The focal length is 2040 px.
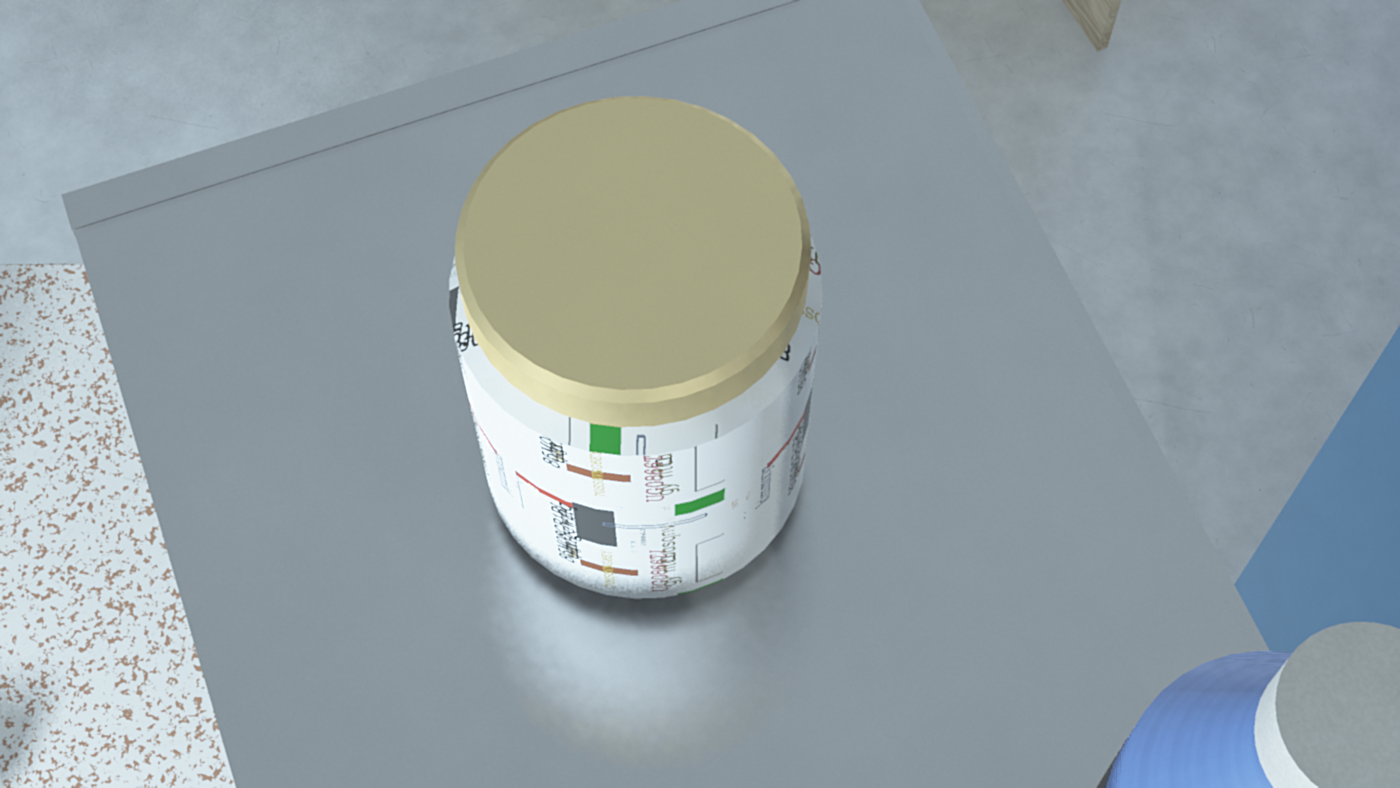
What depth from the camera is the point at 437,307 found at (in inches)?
21.15

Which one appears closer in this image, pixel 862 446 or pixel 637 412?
pixel 637 412

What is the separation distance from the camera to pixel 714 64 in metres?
0.572

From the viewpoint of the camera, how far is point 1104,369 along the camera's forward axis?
0.529m

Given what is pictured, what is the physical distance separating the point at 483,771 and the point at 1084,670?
0.146 metres

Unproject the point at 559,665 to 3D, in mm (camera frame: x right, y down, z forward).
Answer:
(-34, 66, 493)

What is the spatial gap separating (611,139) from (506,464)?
0.078 metres

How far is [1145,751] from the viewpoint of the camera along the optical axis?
1.158 feet

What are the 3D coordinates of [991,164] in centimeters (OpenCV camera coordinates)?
(8.0, -6.3, 55.7)

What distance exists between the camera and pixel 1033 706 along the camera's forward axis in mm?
488

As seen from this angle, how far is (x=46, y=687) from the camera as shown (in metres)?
1.212

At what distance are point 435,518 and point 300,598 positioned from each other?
0.038m

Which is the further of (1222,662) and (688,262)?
(688,262)

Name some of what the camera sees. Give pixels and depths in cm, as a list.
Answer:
- jar (638,342): 41.0 cm

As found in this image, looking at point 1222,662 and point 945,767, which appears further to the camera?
point 945,767

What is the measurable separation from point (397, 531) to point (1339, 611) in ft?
4.011

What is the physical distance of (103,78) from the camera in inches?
95.09

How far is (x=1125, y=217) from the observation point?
2326 mm
